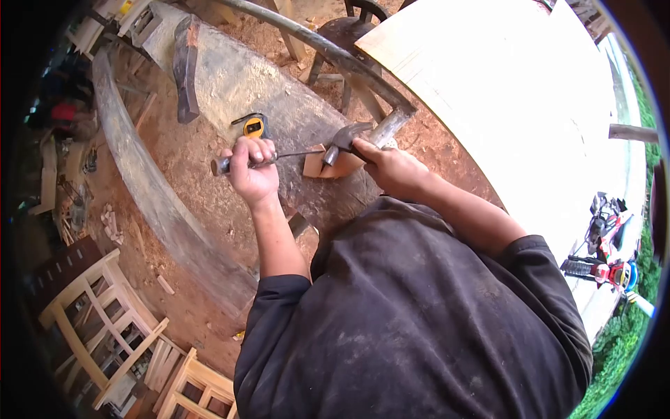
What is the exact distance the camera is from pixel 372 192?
48.6cm

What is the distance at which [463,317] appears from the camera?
0.17m

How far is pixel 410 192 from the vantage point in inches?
13.72

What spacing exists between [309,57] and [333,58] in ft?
2.92

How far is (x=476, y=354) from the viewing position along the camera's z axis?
0.428 feet

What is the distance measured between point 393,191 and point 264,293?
0.29 m

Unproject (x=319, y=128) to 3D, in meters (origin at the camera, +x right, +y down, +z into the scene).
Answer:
(-0.049, -0.188, 0.462)

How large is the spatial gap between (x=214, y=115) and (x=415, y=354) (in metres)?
0.63

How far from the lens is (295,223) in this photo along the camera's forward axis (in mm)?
562

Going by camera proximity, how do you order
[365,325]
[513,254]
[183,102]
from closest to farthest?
[365,325]
[513,254]
[183,102]

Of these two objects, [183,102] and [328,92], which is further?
[328,92]

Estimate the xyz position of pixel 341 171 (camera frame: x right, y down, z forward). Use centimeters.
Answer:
(0.1, -8.8, 46.7)

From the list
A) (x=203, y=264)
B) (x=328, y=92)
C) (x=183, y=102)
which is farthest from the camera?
(x=328, y=92)

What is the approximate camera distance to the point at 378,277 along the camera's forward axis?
10.58 inches

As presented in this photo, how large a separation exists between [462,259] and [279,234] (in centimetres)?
30.1

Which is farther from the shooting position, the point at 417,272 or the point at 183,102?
the point at 183,102

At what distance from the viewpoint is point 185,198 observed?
130.8 cm

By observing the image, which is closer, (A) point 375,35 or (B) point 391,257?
(B) point 391,257

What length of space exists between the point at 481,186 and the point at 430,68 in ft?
3.85

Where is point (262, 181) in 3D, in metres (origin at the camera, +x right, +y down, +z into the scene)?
(-0.122, -0.047, 0.320)

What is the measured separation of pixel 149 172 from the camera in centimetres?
48.8

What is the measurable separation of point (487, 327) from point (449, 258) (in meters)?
0.12

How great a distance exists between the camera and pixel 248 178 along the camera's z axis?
287mm
